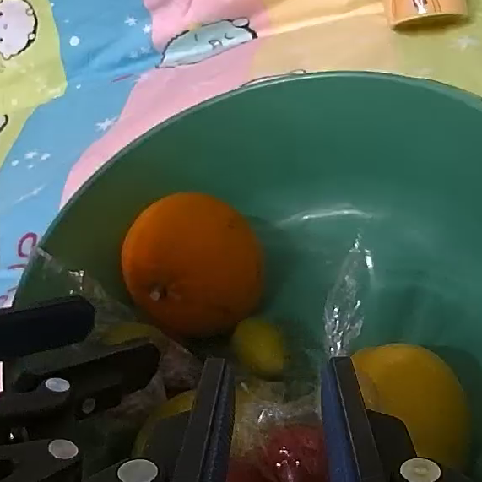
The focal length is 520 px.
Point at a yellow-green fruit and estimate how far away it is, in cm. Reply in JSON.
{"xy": [257, 341], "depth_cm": 22.2}
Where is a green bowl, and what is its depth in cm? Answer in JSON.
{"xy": [463, 212], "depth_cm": 21.8}
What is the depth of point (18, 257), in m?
0.34
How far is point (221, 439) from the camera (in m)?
0.09
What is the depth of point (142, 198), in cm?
24.0
